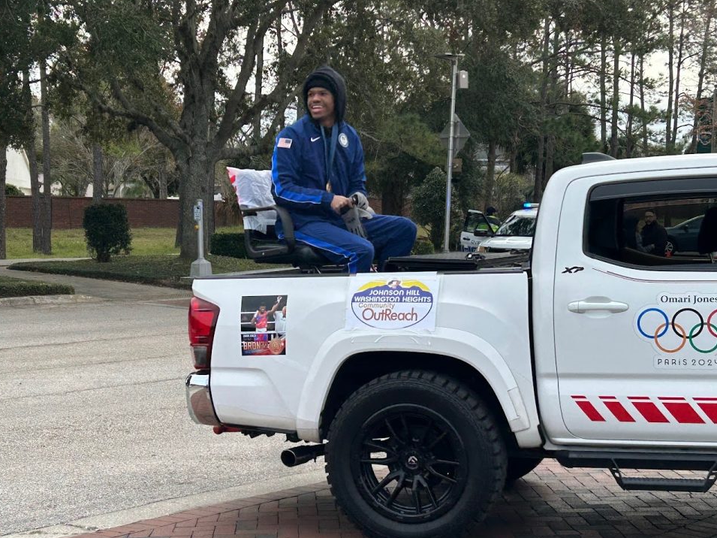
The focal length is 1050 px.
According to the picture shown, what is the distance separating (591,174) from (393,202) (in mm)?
43141

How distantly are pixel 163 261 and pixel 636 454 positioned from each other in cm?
2351

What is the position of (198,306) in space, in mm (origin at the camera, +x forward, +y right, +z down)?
(5353, -821, 195)

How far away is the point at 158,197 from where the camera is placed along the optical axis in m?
78.3

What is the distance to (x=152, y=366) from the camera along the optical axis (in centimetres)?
1174

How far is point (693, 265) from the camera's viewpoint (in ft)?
15.6

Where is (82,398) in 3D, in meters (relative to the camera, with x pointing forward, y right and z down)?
(9.64, -2.56, 1.20)

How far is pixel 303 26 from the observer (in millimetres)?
24389

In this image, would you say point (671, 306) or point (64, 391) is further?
point (64, 391)

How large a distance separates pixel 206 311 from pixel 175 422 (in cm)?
341

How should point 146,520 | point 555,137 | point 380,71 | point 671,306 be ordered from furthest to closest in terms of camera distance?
point 555,137 > point 380,71 > point 146,520 > point 671,306

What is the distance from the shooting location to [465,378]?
5089 millimetres

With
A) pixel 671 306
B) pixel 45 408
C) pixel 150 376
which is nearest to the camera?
pixel 671 306

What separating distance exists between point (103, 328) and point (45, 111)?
16.7m

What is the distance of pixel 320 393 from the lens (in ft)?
16.7

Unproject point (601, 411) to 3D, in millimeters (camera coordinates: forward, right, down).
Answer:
(4719, 1094, 642)

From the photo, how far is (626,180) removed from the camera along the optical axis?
16.2 feet

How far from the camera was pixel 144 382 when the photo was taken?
10540 millimetres

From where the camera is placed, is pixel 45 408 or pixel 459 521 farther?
pixel 45 408

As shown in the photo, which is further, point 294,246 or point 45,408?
point 45,408

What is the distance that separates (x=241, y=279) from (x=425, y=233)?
135 ft

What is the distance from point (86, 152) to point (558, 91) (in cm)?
2808

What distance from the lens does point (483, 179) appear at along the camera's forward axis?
47.9 meters
